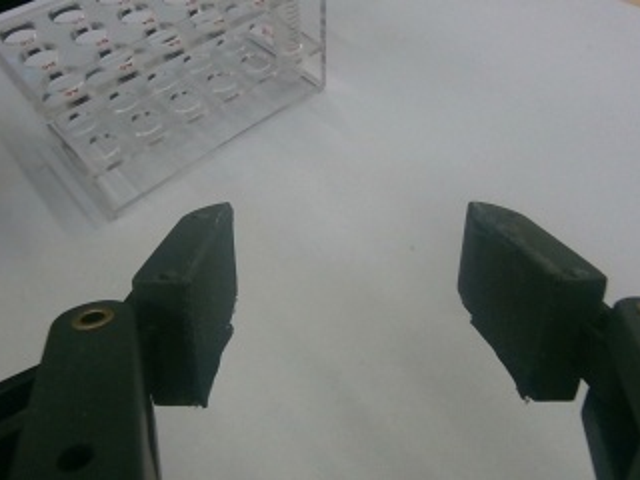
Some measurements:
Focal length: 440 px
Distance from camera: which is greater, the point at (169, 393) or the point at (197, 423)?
The more distant is the point at (197, 423).
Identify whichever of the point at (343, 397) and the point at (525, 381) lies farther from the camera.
The farther one is the point at (343, 397).
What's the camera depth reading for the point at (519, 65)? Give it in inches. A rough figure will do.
Depth: 11 in.
